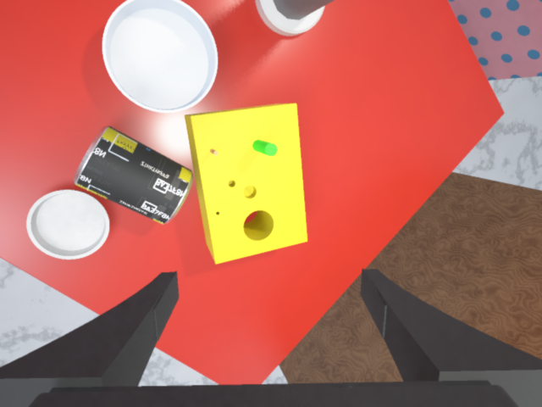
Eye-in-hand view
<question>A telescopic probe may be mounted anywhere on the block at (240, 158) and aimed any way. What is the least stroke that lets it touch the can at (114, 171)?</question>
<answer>0.5 centimeters</answer>
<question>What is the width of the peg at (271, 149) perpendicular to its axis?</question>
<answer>1.4 centimeters</answer>
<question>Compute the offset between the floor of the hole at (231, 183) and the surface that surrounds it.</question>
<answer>1.7 centimeters</answer>
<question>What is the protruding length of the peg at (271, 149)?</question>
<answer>4.7 centimeters</answer>
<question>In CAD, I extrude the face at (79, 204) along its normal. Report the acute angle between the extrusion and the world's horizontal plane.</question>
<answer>90 deg</answer>
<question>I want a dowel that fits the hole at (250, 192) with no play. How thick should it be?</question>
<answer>1.7 centimeters</answer>
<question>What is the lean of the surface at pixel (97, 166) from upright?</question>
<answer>87 deg</answer>
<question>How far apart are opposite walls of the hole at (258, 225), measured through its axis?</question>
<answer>4.0 centimeters</answer>
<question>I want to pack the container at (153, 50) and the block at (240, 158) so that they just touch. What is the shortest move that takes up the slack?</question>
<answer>0.7 centimeters</answer>
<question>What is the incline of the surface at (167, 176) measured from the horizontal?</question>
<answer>34 deg</answer>
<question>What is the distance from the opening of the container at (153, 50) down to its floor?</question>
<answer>4.2 centimeters</answer>
